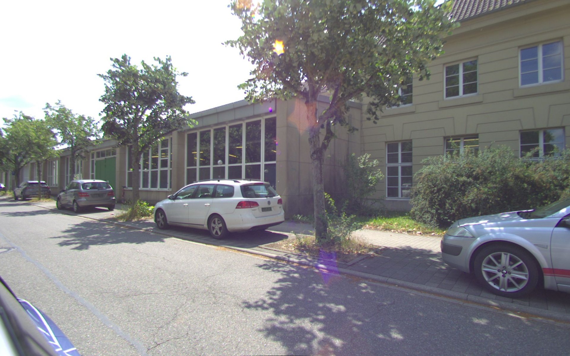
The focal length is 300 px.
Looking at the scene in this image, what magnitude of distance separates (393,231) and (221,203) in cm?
483

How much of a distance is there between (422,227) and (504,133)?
634cm

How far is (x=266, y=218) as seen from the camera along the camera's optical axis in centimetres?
733

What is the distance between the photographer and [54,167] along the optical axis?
110 ft

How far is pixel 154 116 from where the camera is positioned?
12896mm

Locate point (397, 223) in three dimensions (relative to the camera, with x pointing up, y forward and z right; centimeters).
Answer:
(-139, 906, 359)

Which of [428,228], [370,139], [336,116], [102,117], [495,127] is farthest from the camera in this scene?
[370,139]

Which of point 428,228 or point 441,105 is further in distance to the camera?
point 441,105

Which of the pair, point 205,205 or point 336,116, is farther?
point 205,205

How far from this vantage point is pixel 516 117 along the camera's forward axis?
11.2 metres

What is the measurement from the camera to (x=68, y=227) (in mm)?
10416

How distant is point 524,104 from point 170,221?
13.2 m

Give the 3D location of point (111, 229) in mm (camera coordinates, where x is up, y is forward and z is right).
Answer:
(-1719, 9968, -5702)

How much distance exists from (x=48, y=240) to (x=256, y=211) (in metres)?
5.72

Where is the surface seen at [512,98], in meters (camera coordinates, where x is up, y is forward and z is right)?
(2.92, 11.29, 8.84)

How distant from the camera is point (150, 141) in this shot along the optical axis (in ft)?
41.3

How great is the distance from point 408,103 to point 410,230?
145 inches

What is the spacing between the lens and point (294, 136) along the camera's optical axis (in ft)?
36.4

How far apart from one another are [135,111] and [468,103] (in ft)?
45.6

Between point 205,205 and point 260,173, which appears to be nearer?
point 205,205

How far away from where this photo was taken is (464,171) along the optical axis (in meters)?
8.18

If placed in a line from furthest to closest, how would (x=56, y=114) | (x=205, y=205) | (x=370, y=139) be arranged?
(x=56, y=114)
(x=370, y=139)
(x=205, y=205)

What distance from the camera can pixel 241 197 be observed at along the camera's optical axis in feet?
23.4
